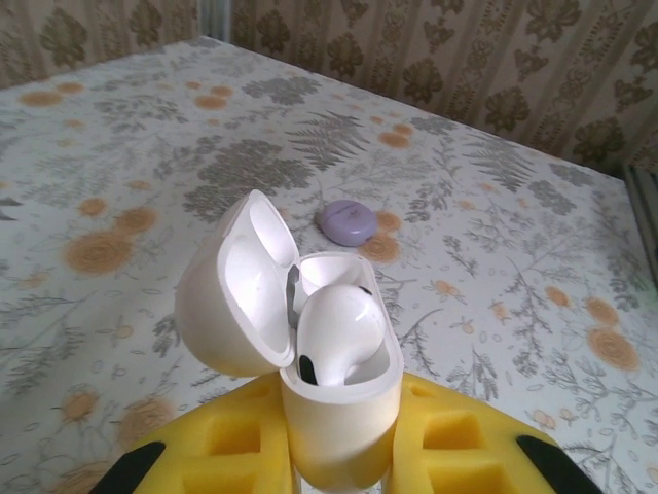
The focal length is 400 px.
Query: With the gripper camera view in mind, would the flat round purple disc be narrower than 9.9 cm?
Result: Yep.
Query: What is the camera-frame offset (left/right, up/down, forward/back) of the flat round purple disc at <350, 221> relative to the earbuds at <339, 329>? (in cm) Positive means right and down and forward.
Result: (+1.4, -3.6, +27.2)
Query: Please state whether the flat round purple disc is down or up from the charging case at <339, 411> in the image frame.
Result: up
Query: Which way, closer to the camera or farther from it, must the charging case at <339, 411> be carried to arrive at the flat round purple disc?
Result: farther
